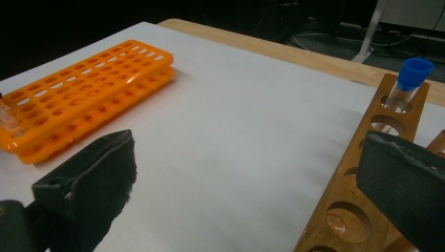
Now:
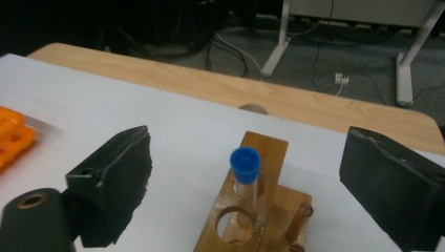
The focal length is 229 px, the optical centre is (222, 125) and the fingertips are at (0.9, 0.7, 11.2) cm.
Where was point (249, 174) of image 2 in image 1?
[421, 73]
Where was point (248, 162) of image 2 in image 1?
[421, 63]
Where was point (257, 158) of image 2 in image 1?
[429, 64]
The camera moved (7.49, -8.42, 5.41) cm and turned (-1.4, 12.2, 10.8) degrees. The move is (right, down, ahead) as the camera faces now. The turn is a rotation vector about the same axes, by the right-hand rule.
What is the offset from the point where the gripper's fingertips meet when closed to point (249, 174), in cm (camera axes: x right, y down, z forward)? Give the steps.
Match in image 1: (421, 73)
Lens distortion: small
Without the rotation = (421, 73) rotated by (1.4, -12.2, -10.8) degrees = (338, 47)
Shift in y = 47 − 174 = -127 px
Pixels from centre = 47 − 125 = -78 px
Depth = (focal length × move down − pixels from centre × move ahead) ÷ shift = (229 × (-8.42) − (-78) × 5.41) ÷ (-127) = (-1928.18 − (-421.98)) ÷ (-127) = -1506.2 ÷ (-127) = 11.9 cm
Right of the camera = (x − centre x) × depth ÷ focal length = (249 − 222) × 11.9 ÷ 229 = 1.4 cm
Down from the camera = (y − centre y) × depth ÷ focal length = (174 − 125) × 11.9 ÷ 229 = 2.5 cm
Offset = (right, down, depth) − fingertips = (1.4, 2.5, 11.9) − (0.9, 0.7, 11.2) = (0.5, 1.8, 0.7) cm
Between the fingers? no
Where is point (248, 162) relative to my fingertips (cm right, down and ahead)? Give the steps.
Match in image 1: (421, 63)
Lens distortion: small
Without the rotation = (421, 63) rotated by (1.4, -12.2, -10.8) degrees = (336, 38)
Shift in y = 38 − 162 = -124 px
Pixels from centre = 38 − 125 = -87 px
Depth = (focal length × move down − pixels from centre × move ahead) ÷ shift = (229 × (-8.42) − (-87) × 5.41) ÷ (-124) = (-1928.18 − (-470.67)) ÷ (-124) = -1457.51 ÷ (-124) = 11.8 cm
Right of the camera = (x − centre x) × depth ÷ focal length = (248 − 222) × 11.8 ÷ 229 = 1.3 cm
Down from the camera = (y − centre y) × depth ÷ focal length = (162 − 125) × 11.8 ÷ 229 = 1.9 cm
Offset = (right, down, depth) − fingertips = (1.3, 1.9, 11.8) − (0.9, 0.7, 11.2) = (0.4, 1.2, 0.6) cm
Between the fingers? maybe
